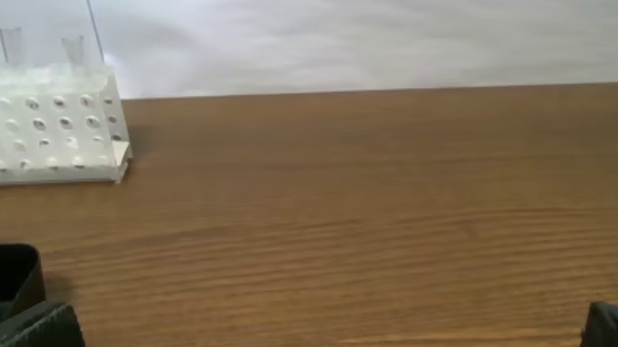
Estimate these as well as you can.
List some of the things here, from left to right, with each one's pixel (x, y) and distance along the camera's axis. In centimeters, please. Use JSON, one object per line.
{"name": "clear test tube", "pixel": [10, 38], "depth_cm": 55.5}
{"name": "clear test tube", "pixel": [73, 46], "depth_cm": 56.0}

